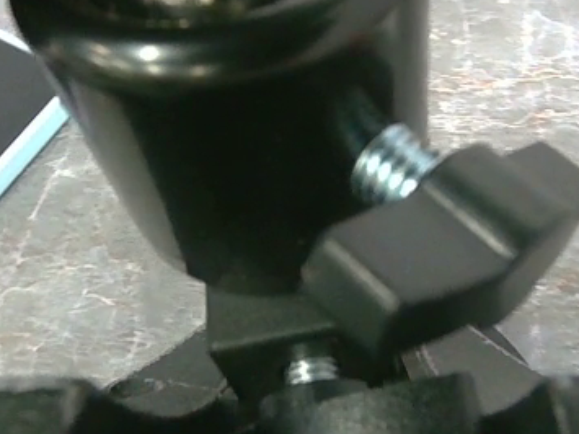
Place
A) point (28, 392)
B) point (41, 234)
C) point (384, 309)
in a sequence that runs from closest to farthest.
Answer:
point (28, 392) → point (384, 309) → point (41, 234)

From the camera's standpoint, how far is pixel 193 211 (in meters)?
0.08

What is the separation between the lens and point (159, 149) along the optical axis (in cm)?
7.1

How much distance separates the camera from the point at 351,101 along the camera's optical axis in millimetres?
69

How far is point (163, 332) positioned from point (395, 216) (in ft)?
0.55

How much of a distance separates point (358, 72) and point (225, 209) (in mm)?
23

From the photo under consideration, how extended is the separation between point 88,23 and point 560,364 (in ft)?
0.56

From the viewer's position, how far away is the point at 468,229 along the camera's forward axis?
0.06 meters

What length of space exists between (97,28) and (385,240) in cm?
3.6

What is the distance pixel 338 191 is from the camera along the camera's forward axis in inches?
3.03

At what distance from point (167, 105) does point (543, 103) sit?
19.6 centimetres

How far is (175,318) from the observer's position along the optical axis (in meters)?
0.22

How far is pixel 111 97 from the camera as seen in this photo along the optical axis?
2.60 inches

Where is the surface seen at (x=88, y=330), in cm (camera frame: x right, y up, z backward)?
(-6.7, -3.8, -22.5)

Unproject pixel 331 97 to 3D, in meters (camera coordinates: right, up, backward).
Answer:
(0.005, 0.013, -0.068)

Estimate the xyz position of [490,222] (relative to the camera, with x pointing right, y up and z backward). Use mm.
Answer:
(20, -1, -64)

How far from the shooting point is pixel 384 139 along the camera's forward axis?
0.07 metres

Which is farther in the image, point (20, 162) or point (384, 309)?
point (20, 162)

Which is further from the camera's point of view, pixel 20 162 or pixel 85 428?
pixel 20 162

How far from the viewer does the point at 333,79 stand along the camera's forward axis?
66 mm

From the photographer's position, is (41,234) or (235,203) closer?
(235,203)

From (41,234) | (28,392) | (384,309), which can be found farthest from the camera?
(41,234)

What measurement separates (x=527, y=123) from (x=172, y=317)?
0.469 ft
